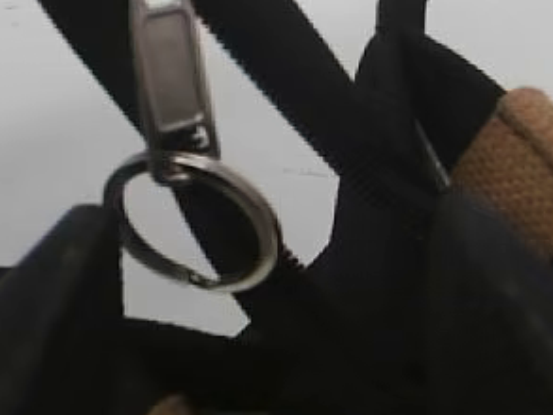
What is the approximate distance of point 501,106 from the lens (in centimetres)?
17.0

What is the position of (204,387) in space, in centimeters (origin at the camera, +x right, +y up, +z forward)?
(-1.1, -2.9, 15.4)

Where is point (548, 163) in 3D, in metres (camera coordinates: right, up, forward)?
(0.049, 0.008, 0.168)

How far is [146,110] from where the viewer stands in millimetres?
118

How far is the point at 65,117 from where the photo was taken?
388 mm

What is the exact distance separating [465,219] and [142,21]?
0.046 m

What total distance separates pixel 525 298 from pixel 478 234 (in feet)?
0.049

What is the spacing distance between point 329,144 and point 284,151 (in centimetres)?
24.6

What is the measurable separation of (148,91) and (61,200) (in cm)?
26.4

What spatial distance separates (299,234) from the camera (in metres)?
0.366

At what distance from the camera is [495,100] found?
17.1 cm

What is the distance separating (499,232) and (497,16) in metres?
0.321

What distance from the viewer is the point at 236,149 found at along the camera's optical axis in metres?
0.384

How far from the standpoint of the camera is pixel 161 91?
11.7cm

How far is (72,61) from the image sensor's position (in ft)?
1.319

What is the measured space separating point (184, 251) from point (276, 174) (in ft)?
0.161

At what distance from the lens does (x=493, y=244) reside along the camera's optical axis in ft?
0.346

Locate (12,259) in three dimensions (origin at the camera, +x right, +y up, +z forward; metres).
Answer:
(-0.100, -0.019, 0.360)
